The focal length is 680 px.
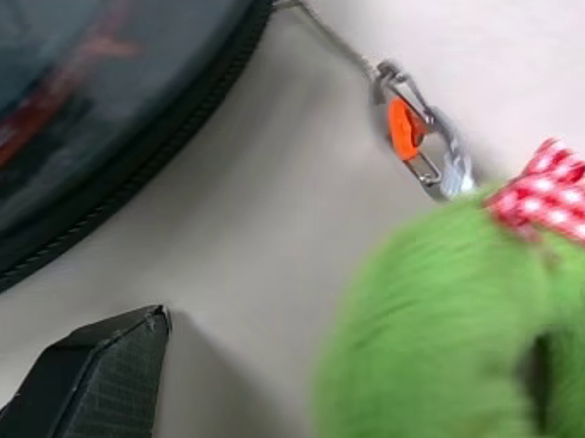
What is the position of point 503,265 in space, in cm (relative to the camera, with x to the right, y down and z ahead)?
(3.1, 0.7, 9.6)

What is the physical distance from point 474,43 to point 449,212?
0.06 m

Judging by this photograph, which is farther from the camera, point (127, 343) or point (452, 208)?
point (452, 208)

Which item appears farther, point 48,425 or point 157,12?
point 157,12

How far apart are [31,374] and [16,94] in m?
0.05

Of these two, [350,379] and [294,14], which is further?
[294,14]

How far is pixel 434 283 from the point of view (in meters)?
0.09

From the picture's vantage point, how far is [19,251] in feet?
0.32

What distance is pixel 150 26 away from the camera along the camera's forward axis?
11.2 centimetres

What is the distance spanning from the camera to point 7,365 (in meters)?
0.10

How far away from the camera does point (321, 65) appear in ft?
0.43

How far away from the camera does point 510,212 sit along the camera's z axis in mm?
104

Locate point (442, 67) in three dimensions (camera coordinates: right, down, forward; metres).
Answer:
(0.031, -0.031, 0.138)

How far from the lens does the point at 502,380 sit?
8.8cm

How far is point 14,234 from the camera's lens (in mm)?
95

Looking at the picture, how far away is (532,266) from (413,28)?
2.59 inches

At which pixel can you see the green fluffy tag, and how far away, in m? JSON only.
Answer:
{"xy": [488, 425], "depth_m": 0.086}

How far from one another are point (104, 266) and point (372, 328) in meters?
0.04
